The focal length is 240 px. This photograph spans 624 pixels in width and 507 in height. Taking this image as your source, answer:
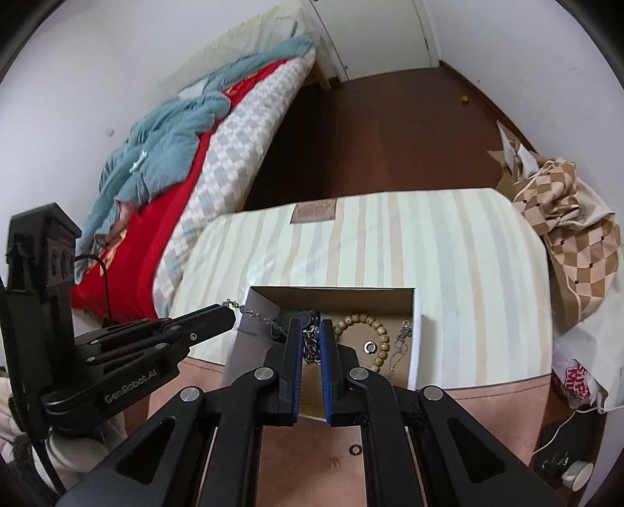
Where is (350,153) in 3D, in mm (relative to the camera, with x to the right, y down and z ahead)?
(204, -565, 1119)

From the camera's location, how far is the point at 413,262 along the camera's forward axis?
271mm

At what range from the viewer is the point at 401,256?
280 millimetres

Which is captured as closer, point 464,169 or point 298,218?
point 298,218

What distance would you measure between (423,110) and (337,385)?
1539mm

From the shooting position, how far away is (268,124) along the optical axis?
701mm

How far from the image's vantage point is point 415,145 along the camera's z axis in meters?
0.98

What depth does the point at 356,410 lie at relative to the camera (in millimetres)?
62

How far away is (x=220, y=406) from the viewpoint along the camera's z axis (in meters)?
0.06

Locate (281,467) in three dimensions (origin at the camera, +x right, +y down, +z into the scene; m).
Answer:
(-0.034, 0.239, 0.208)

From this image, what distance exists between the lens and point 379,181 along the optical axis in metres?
0.96

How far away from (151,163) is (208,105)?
31.6cm

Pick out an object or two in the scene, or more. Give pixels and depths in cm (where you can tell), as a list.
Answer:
- thin silver necklace (401, 343)
- small metal ring (369, 346)
- pink fabric (312, 460): 20.2 cm

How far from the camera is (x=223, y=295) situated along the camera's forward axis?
1.204 ft

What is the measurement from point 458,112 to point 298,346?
1.52m

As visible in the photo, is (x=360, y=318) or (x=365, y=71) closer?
(x=360, y=318)

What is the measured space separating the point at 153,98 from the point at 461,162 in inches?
109.34
